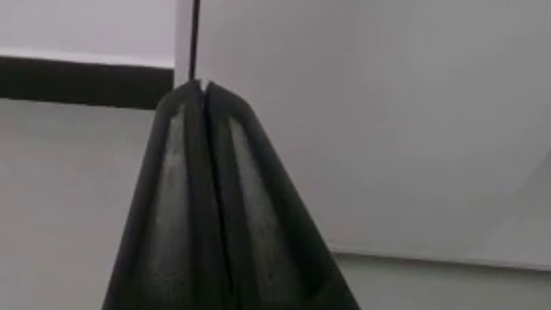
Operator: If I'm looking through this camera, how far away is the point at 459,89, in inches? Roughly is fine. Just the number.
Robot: 15
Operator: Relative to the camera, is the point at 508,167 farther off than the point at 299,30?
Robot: yes
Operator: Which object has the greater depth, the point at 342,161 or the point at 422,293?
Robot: point at 422,293
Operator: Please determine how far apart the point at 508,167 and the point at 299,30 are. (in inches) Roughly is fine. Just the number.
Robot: 7
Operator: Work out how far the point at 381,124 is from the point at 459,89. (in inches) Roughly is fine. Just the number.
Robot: 2
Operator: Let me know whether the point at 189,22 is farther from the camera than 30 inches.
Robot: no
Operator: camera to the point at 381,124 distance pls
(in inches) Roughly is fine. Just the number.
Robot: 16
